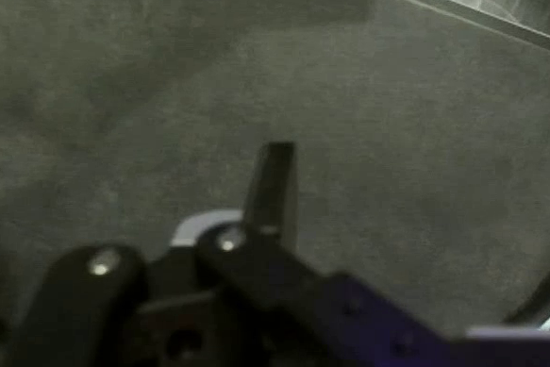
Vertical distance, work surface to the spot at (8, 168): 0.0 inches.
